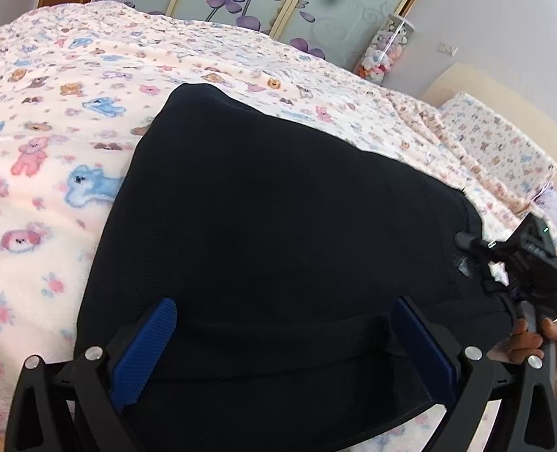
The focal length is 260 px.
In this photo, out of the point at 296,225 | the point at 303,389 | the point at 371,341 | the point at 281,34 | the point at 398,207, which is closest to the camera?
the point at 303,389

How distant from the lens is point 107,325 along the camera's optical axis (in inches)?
3.11

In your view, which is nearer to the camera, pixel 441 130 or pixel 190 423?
pixel 190 423

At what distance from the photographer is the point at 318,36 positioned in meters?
1.690

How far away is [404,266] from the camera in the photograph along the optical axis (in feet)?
0.514

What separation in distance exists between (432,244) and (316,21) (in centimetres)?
218.1

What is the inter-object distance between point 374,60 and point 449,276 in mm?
2070

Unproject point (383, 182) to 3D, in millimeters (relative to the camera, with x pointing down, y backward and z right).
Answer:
(-35, -191, 83)

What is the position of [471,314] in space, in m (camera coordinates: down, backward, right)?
(0.067, -0.146, 0.145)

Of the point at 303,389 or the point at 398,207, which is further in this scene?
the point at 398,207

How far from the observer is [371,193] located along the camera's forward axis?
0.586ft

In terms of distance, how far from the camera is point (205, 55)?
0.476m

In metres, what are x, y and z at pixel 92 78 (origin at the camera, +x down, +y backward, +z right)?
(-0.180, -0.216, -0.228)

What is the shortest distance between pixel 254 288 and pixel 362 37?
2.408 m

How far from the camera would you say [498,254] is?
187 millimetres

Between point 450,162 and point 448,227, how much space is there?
2.211ft

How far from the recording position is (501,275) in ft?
0.999

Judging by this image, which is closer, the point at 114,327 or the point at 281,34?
the point at 114,327

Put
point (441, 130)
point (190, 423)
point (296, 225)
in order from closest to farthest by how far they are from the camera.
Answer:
point (190, 423)
point (296, 225)
point (441, 130)

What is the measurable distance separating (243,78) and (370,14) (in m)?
2.098

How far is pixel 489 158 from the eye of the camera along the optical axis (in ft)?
2.525

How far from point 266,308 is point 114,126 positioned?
0.196 metres

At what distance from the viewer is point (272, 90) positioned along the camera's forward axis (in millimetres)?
393
